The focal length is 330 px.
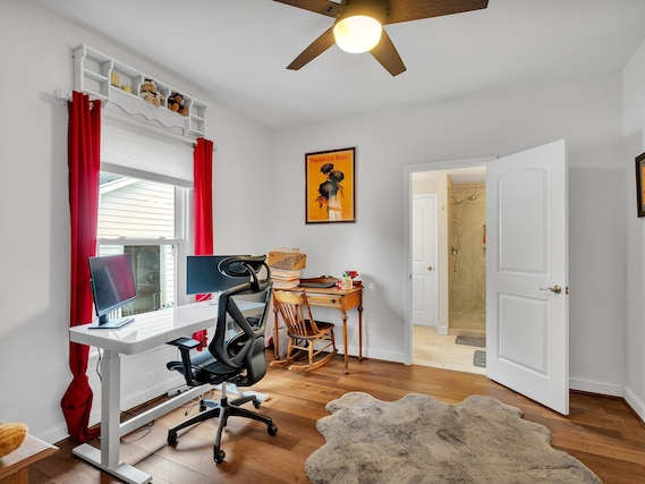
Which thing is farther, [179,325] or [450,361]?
[450,361]

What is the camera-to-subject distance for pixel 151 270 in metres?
2.92

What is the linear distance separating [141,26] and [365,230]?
265 cm

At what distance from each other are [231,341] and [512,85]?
3308 millimetres

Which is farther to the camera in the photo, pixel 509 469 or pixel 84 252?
pixel 84 252

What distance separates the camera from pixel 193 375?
2099mm

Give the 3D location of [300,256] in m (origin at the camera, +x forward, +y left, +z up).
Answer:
(3.86, 0.24, -0.17)

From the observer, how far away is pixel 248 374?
2116 mm

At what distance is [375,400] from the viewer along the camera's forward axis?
2.71 m

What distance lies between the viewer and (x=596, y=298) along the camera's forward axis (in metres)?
2.76

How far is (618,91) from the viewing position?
2.72 metres

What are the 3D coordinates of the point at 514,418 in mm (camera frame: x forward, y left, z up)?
(2354, -1397, -1286)

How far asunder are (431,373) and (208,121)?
11.1ft

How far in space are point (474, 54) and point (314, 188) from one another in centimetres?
216

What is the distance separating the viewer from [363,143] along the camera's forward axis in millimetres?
3806

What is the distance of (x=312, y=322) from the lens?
3.35 metres

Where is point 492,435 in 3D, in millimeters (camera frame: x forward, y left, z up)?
(2158, -1134, -1289)

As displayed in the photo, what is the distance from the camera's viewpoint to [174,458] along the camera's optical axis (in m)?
2.05

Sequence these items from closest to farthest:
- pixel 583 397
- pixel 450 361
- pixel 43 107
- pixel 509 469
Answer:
pixel 509 469 → pixel 43 107 → pixel 583 397 → pixel 450 361

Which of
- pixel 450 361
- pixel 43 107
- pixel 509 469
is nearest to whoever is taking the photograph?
pixel 509 469

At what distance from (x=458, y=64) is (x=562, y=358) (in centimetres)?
247

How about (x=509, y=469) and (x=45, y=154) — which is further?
(x=45, y=154)

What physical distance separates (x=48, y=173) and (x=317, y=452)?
244 centimetres
